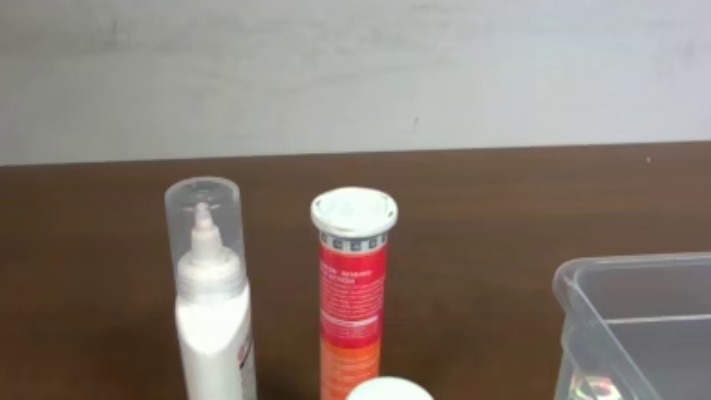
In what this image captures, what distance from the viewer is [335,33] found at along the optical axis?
57.8 cm

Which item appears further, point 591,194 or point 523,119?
point 523,119

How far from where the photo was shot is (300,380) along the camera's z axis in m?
0.339

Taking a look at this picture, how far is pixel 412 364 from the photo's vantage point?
35.6 cm

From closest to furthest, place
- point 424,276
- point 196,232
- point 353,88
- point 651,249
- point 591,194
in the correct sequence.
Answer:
point 196,232, point 424,276, point 651,249, point 591,194, point 353,88

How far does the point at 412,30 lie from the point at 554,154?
0.198m

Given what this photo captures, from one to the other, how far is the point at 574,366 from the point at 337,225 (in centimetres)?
12.3

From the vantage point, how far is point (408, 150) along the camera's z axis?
2.108ft

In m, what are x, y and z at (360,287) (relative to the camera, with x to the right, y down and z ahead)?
(0.002, 0.036, 0.243)

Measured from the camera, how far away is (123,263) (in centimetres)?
44.0

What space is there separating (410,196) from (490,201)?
2.79 inches

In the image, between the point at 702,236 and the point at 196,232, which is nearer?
the point at 196,232

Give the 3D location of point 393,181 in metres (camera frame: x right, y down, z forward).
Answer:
(0.035, -0.017, 0.576)

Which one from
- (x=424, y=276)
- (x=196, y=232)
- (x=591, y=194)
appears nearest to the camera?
(x=196, y=232)

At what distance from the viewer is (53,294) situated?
40.5 centimetres

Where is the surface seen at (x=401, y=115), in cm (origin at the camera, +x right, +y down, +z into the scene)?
(4.5, -8.6, 62.4)

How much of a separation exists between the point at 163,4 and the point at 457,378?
423 mm

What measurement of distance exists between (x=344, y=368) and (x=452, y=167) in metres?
0.373

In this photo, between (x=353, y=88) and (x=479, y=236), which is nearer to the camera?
(x=479, y=236)

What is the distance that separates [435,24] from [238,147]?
230 millimetres

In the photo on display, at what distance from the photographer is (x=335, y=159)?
2.042ft

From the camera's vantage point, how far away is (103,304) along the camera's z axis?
396mm

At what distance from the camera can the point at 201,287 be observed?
0.236 meters
